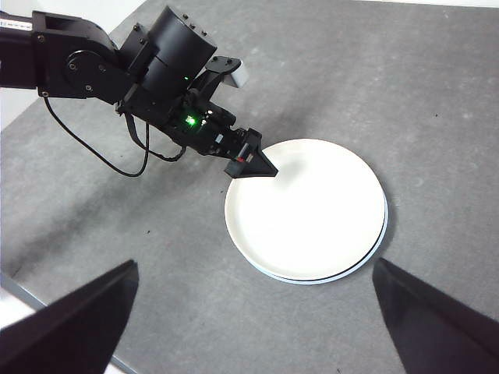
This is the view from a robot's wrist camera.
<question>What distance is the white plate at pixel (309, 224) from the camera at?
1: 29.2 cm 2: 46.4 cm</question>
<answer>2</answer>
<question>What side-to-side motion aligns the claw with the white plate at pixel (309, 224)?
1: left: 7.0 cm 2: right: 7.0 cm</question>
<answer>2</answer>
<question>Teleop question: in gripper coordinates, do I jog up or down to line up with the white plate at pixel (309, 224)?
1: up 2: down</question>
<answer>2</answer>
